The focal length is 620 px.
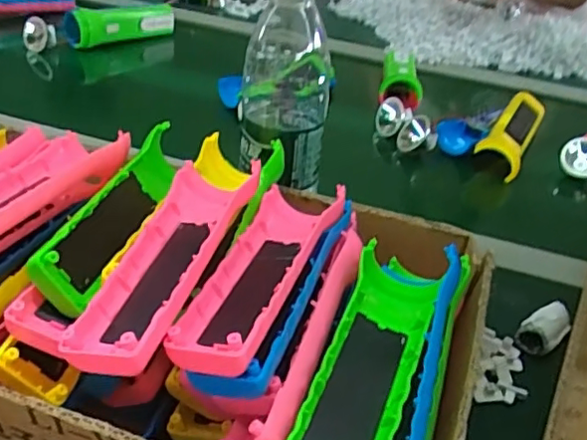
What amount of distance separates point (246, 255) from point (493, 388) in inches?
7.59

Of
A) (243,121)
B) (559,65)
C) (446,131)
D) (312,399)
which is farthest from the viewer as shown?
(559,65)

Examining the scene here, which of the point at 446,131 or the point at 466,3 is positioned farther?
the point at 466,3

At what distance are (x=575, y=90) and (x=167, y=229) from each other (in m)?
0.820

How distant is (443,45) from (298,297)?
0.797m

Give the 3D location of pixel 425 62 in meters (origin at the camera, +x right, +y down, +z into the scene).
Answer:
(0.206, -0.246, 0.962)

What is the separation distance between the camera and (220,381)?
28.7 cm

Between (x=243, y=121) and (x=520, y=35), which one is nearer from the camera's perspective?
(x=243, y=121)

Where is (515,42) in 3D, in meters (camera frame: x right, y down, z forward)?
(0.361, -0.288, 0.999)

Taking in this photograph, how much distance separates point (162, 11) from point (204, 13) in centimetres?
15.6

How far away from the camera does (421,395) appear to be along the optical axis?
282mm

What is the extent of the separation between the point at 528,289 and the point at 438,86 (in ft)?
1.841

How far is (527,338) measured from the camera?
441mm

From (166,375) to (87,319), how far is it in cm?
6.6

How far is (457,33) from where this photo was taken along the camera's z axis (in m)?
1.044

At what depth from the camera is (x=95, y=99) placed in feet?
3.219

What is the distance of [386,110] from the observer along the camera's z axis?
29.37 inches

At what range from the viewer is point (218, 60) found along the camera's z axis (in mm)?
1026

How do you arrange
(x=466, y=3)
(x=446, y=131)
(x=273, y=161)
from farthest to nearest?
(x=466, y=3)
(x=446, y=131)
(x=273, y=161)

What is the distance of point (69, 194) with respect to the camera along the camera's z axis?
39.4 cm

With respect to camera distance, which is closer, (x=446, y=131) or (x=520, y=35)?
(x=446, y=131)

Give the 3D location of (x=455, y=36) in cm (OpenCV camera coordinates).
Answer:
(27.2, -30.8, 103.5)

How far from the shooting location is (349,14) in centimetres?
113.7
